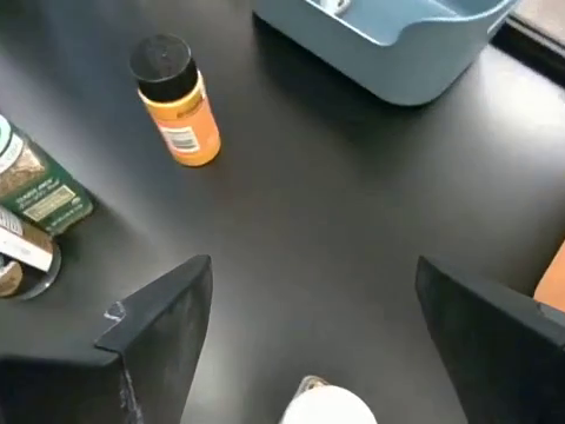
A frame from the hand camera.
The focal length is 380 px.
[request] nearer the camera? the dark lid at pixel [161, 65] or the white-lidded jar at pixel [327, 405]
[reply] The white-lidded jar.
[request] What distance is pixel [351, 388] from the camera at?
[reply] About 27.6 centimeters.
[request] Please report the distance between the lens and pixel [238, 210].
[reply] About 33.6 centimeters.
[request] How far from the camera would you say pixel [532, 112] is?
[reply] About 36.5 centimeters.
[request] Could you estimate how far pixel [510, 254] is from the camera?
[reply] About 31.0 centimeters.
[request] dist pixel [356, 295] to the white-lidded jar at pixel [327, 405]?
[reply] About 13.3 centimeters.
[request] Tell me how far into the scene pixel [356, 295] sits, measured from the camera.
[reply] About 30.3 centimeters.
